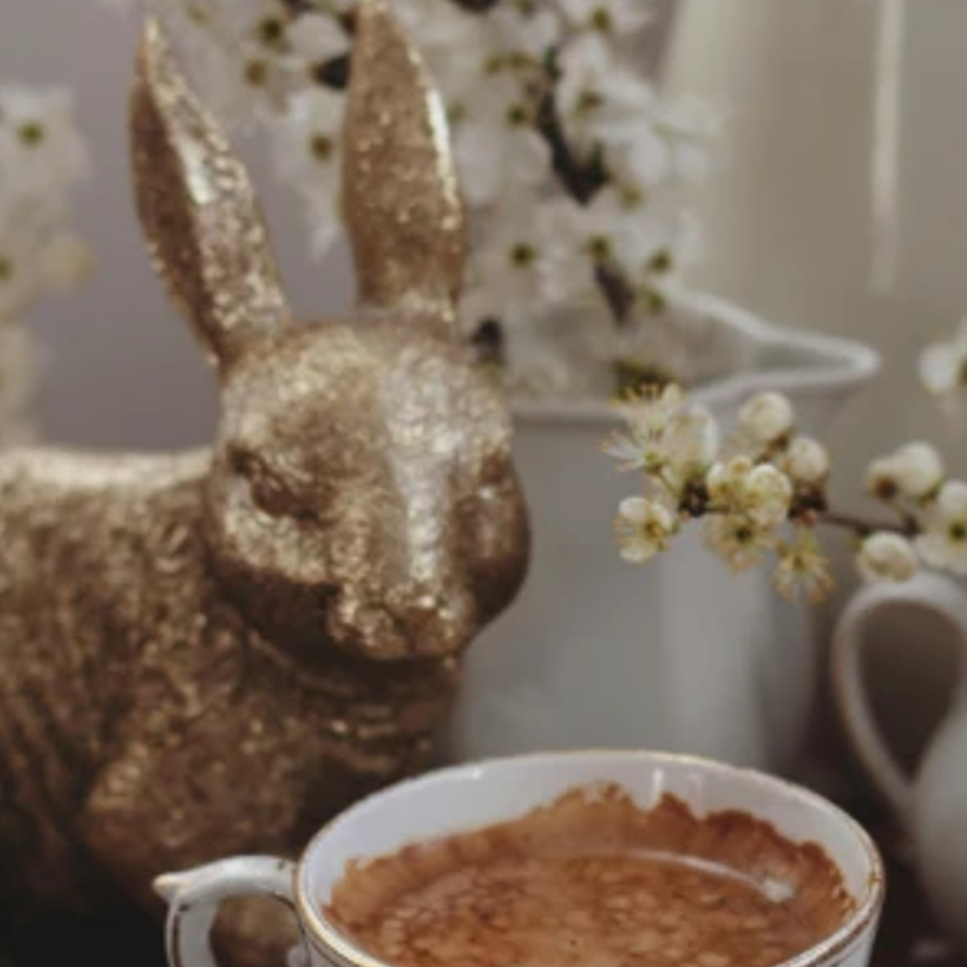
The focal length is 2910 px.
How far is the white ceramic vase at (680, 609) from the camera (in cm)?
77.7
